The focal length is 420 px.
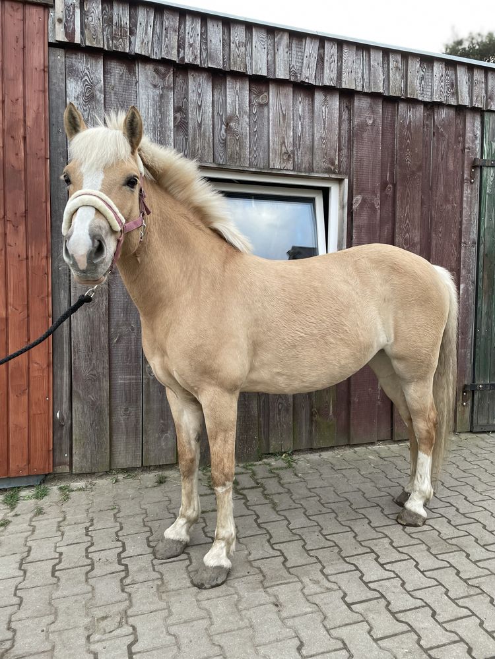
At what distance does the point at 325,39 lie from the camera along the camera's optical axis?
364 cm

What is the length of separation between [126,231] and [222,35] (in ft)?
8.10

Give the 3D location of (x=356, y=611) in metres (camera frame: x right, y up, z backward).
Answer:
(0.50, -1.29, -1.93)

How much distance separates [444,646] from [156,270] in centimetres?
211

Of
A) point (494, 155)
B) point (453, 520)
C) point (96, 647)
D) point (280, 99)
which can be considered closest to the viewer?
point (96, 647)

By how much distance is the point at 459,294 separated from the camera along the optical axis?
4309 millimetres

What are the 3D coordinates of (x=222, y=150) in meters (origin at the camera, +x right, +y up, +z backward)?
(-0.21, 1.50, -3.53)

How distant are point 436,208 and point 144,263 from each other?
10.6 ft

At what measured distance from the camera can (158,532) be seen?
8.65 feet

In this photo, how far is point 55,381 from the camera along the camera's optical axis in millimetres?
3328

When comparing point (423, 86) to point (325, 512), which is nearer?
point (325, 512)

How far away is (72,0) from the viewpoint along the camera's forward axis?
9.98 ft

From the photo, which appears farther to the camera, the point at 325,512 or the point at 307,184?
the point at 307,184

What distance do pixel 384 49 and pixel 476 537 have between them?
13.1ft

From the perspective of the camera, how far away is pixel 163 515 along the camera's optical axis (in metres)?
2.87

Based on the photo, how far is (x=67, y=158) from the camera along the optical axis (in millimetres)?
3205

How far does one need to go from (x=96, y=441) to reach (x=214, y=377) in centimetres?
173

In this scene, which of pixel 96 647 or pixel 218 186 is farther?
pixel 218 186

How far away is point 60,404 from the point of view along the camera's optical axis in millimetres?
3354

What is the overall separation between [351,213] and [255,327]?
207 centimetres

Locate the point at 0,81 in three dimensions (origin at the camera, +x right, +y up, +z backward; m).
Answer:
(-1.78, 1.78, -3.03)

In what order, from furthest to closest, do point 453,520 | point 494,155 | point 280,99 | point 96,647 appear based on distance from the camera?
point 494,155 > point 280,99 > point 453,520 > point 96,647

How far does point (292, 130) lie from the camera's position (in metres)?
3.68
